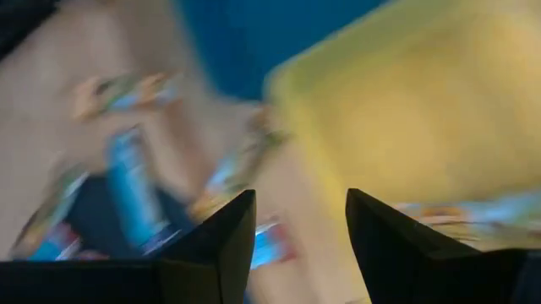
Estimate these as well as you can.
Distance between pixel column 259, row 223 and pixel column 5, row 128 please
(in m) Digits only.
0.410

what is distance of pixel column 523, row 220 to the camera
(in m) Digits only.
0.166

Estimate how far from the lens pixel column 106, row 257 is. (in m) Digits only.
0.302

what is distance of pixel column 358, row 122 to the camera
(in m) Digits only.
0.227

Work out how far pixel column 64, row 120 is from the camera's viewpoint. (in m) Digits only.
0.349

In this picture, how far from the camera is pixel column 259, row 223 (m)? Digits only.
0.248

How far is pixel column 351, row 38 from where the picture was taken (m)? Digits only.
0.185

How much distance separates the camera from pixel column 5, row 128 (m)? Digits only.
0.389

